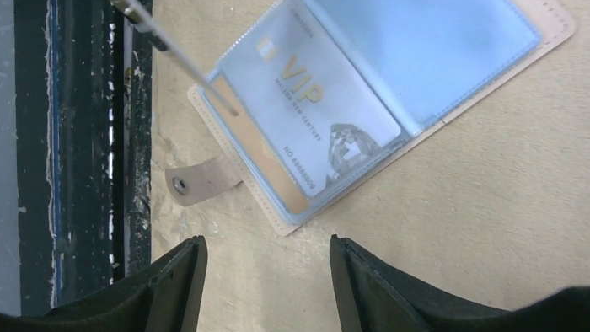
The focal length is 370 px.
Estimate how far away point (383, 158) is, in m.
0.170
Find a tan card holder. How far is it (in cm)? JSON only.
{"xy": [198, 182], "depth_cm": 20.1}
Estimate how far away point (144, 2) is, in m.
0.243
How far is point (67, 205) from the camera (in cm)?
28.6
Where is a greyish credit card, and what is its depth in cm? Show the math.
Position in the image: (322, 119)
Edge pixels: (251, 30), (357, 167)
Apparent size = √((357 − 251)² + (167 − 30)²) = 173 px
Real size ≈ 9.0 cm
Depth = focal length × real size ÷ apparent size = 370 × 9.0 ÷ 173 = 19.2 cm
